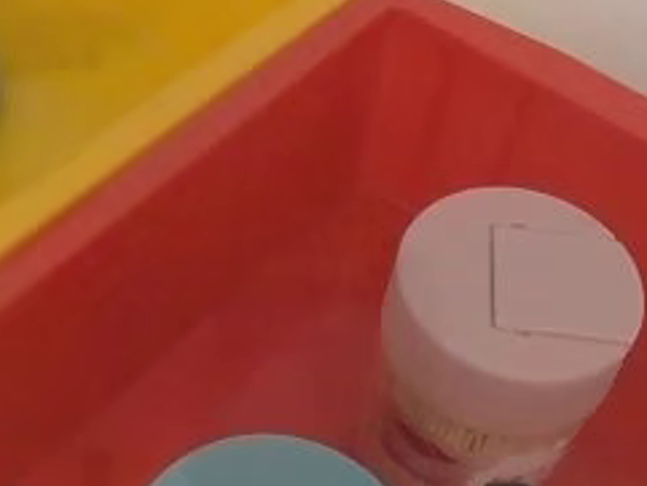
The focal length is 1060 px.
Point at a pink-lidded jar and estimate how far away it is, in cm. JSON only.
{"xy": [516, 296], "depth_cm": 20.9}
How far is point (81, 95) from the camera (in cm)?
35.5
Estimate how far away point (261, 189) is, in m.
0.283
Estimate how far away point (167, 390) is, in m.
0.287
